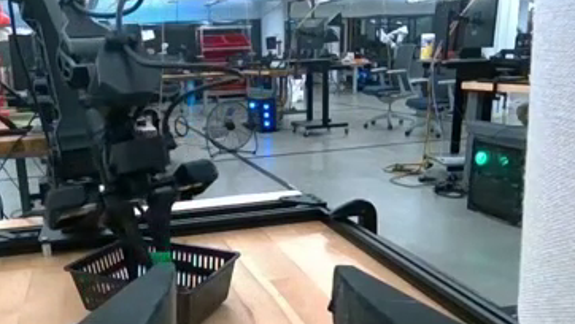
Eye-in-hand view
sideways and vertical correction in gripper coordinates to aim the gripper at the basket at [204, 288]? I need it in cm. Move the gripper 1.9 cm to the left and 20.2 cm down.
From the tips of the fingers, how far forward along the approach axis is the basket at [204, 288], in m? 0.350 m from the fingertips.
